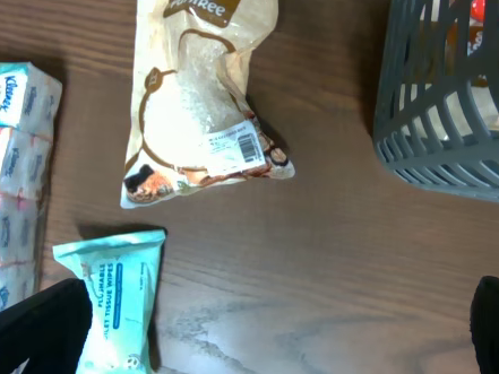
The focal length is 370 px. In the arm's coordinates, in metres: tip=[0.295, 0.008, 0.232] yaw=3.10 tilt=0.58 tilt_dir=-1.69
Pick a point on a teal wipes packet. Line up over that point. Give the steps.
Teal wipes packet: at (114, 261)
Where the gripper would land: (248, 240)
Gap right in the picture ≈ -0.107 m
Gap up in the picture ≈ -0.015 m
Picture right, in the arm's axes = (cos(yaw), sin(yaw)) = (cos(3.10), sin(3.10)) = (-0.999, 0.042)
Picture up, in the arm's axes = (-sin(yaw), cos(yaw)) = (-0.042, -0.999)
Move = gap right × picture right + gap up × picture up = -0.107 × (-0.999, 0.042) + (-0.015) × (-0.042, -0.999) = (0.108, 0.010) m
New position = tip + move = (0.295, 0.008) + (0.108, 0.010) = (0.403, 0.018) m
Length of the move = √(0.108² + 0.010²) = 0.108 m
Already lined up (within 0.02 m)? 0.108 ≥ 0.02, so no
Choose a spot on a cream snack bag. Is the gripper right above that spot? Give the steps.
Cream snack bag: at (199, 144)
Where the gripper would land: (248, 240)
Gap right in the picture ≈ -0.044 m
Gap up in the picture ≈ 0.084 m
Picture right, in the arm's axes = (cos(yaw), sin(yaw)) = (cos(3.10), sin(3.10)) = (-0.999, 0.042)
Picture up, in the arm's axes = (-sin(yaw), cos(yaw)) = (-0.042, -0.999)
Move = gap right × picture right + gap up × picture up = -0.044 × (-0.999, 0.042) + 0.084 × (-0.042, -0.999) = (0.040, -0.086) m
New position = tip + move = (0.295, 0.008) + (0.040, -0.086) = (0.335, -0.078) m
Length of the move = √(0.040² + (-0.086)²) = 0.095 m
Lined up (within 0.02 m)? 0.095 ≥ 0.02, so no
